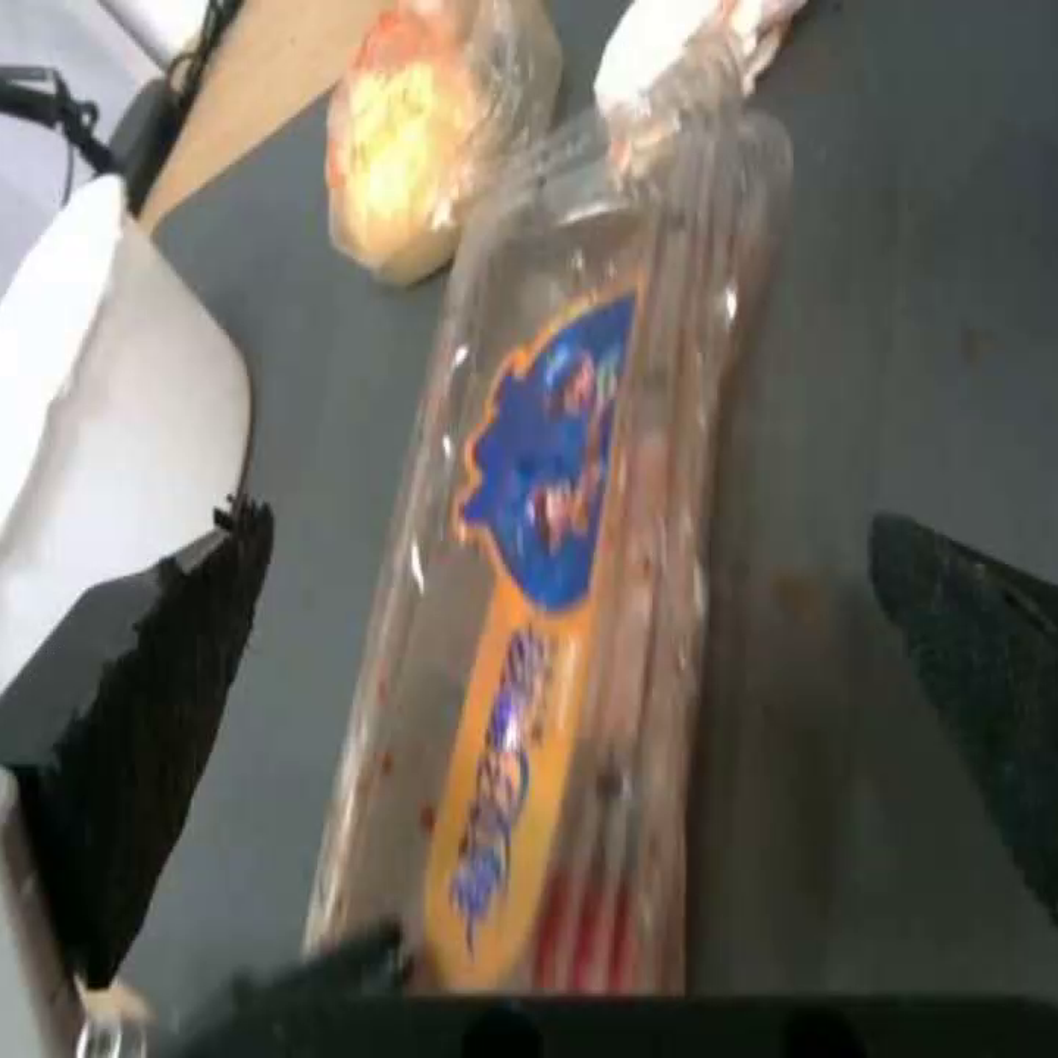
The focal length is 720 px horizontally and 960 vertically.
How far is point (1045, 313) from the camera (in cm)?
15.6
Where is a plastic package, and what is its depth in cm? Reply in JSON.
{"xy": [450, 85], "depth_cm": 26.2}
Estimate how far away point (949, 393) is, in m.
0.163
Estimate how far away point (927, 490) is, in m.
0.160
